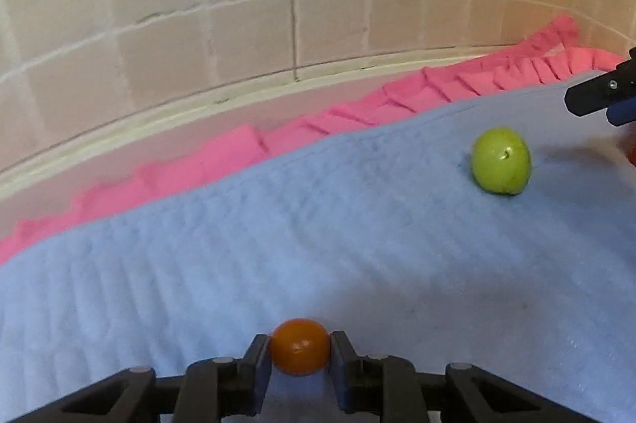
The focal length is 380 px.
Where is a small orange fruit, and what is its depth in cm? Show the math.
Location: (299, 347)
Edge pixels: (300, 318), (300, 375)
Span in pixels = 375 − 318 = 57 px
Actual span ≈ 2.1 cm
Distance from the camera = focal length × actual span / span in pixels = 380 × 2.1 / 57 = 14.0 cm
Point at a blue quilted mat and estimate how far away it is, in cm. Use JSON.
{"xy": [247, 261], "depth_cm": 20.8}
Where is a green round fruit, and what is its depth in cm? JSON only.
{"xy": [500, 159], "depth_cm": 22.7}
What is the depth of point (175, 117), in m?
0.291
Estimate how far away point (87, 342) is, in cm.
15.7
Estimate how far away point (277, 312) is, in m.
0.185
